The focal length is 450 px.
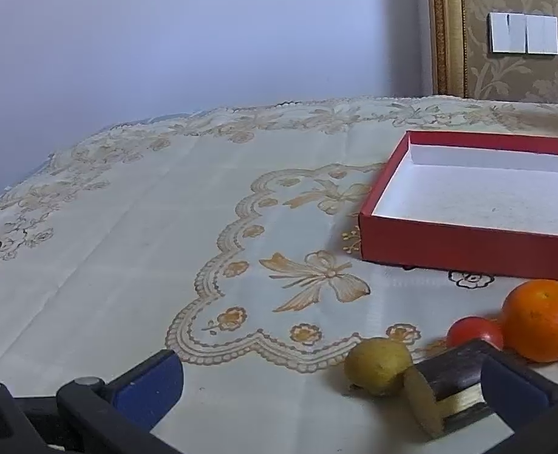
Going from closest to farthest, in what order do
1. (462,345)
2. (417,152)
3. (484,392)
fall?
(484,392), (462,345), (417,152)

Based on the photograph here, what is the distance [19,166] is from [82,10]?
45.0 cm

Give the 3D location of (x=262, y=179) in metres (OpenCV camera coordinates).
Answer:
(-0.017, -0.047, 0.453)

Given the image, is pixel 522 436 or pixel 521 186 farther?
pixel 521 186

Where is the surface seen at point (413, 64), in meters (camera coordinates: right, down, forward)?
(0.301, -0.378, 0.961)

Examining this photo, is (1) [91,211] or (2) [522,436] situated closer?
(2) [522,436]

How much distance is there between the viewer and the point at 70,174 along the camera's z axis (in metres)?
0.581

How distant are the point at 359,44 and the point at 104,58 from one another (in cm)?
59.5

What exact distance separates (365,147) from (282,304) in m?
0.282

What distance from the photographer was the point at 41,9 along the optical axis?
0.907m

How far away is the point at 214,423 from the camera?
7.56 inches

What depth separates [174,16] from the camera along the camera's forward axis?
3.037 feet

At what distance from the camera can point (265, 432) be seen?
7.23 inches

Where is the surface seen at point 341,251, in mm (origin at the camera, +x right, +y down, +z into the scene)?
(43, 17, 308)

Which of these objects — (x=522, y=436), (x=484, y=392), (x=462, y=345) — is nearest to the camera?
(x=522, y=436)

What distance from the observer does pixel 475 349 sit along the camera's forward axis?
6.54 inches

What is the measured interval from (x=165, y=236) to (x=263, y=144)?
0.745 ft

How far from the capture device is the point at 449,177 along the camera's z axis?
391 mm

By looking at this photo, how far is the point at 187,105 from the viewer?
3.331 ft

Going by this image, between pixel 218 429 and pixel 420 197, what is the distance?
0.257 meters

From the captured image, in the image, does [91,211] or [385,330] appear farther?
[91,211]

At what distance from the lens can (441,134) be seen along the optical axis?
0.410 meters

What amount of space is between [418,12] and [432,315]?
0.867m
